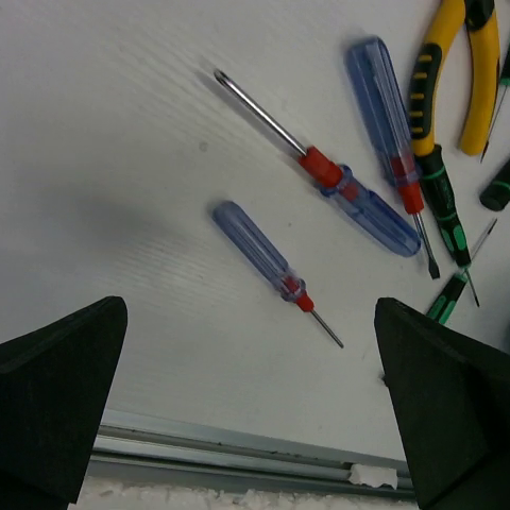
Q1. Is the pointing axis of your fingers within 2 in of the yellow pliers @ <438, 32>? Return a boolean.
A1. false

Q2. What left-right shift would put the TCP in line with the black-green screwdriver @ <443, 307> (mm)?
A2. 134 mm to the right, approximately.

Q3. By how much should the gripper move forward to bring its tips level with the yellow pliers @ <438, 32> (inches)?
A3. 6.0 in in the pointing direction.

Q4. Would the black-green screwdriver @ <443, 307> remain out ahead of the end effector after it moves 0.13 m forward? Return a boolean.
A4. false

